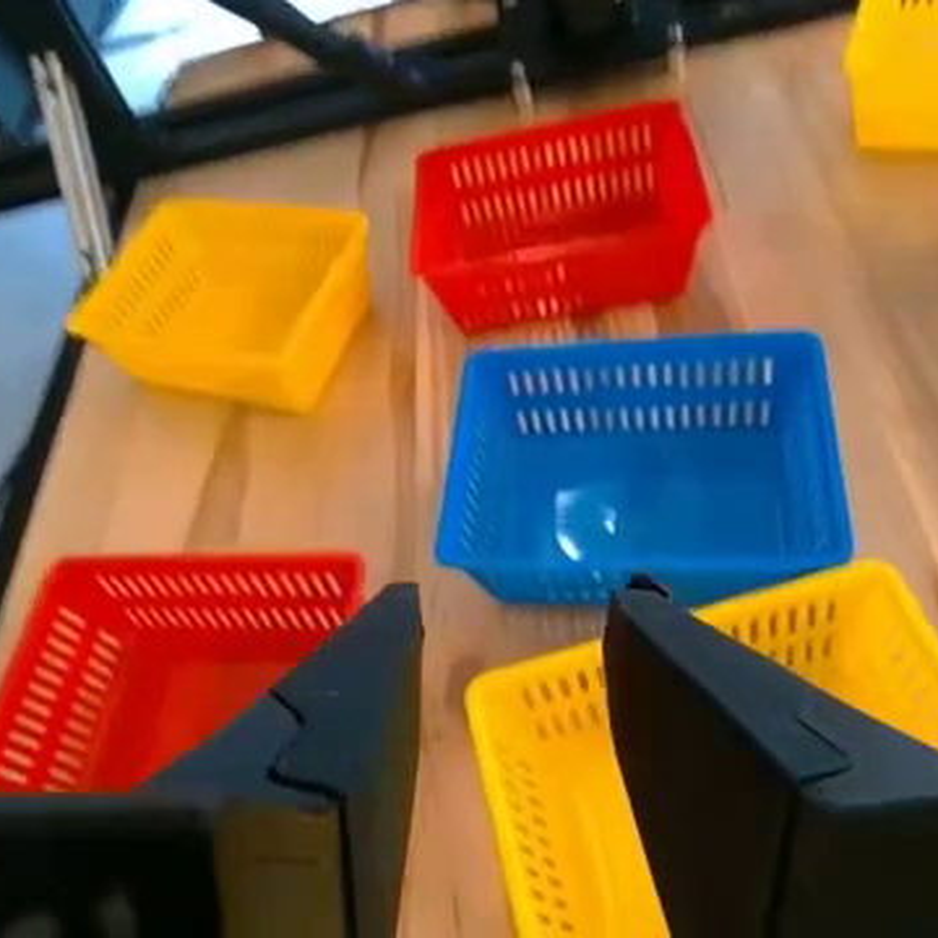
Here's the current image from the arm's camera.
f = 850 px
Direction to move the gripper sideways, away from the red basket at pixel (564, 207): left.
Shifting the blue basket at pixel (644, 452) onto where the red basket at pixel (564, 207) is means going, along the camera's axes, 0.02 metres to the left, 0.15 metres up and 0.11 metres forward.
